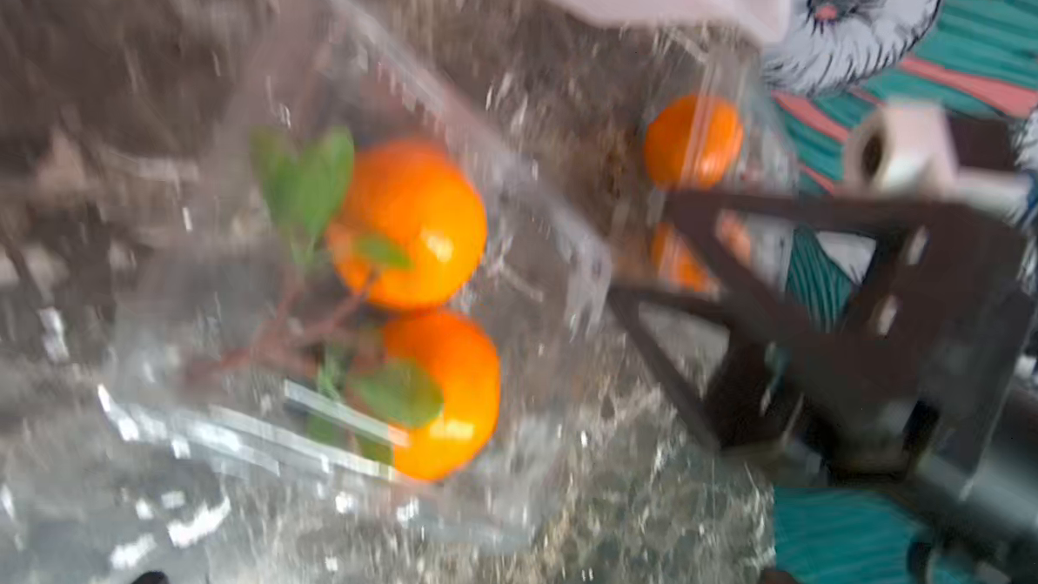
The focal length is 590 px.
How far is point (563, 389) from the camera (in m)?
0.343
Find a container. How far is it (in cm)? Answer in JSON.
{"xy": [248, 333], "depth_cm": 21.3}
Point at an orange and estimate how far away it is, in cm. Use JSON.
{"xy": [672, 130], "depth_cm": 38.5}
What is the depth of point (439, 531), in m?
0.275
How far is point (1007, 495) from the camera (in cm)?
16.3
